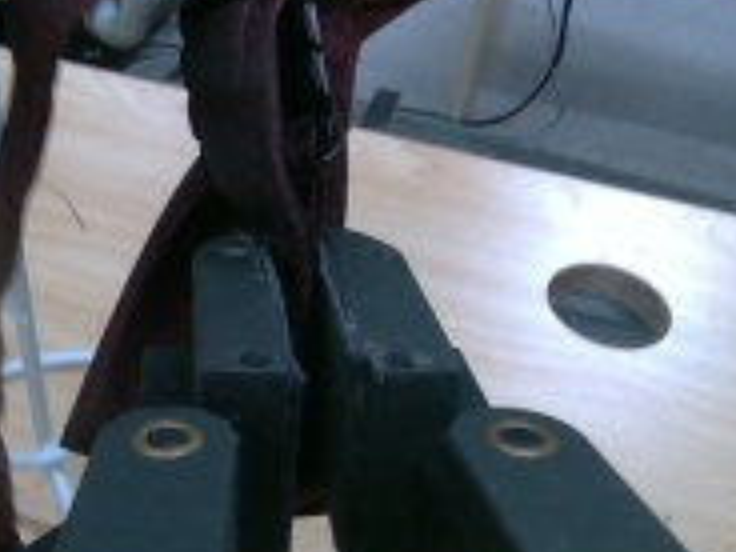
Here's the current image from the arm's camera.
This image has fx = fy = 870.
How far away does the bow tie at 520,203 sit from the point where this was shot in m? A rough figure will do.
not in the image
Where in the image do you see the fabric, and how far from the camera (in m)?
270,82, 0.10 m
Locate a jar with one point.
not in the image
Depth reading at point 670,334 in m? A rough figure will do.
0.37
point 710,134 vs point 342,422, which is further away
point 710,134
